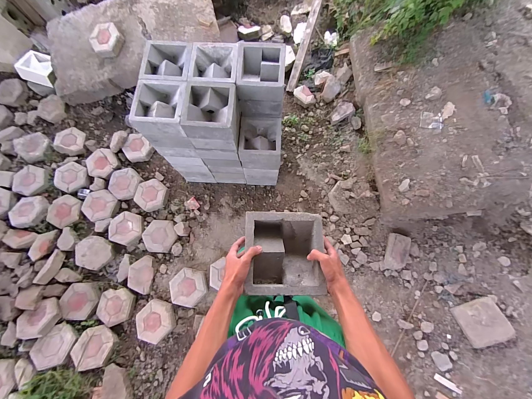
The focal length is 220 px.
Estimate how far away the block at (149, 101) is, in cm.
94.5
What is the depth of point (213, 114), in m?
0.883
